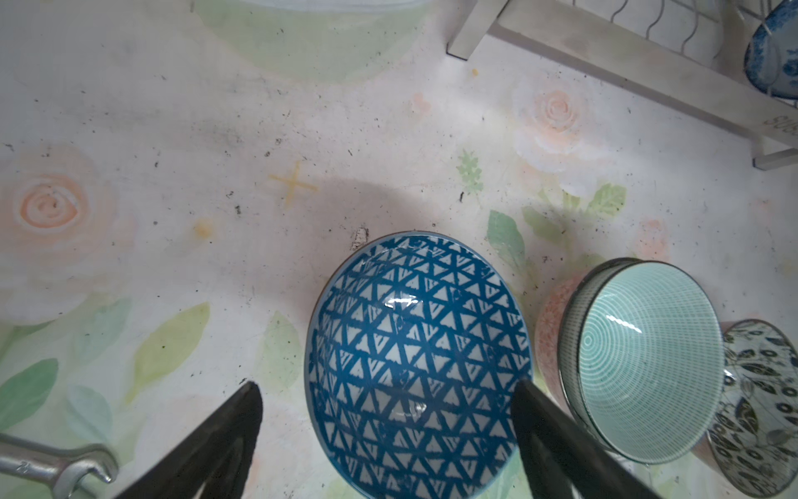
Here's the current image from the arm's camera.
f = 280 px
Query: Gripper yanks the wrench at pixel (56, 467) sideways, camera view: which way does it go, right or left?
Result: right
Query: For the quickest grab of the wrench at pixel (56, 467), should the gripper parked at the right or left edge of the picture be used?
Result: left
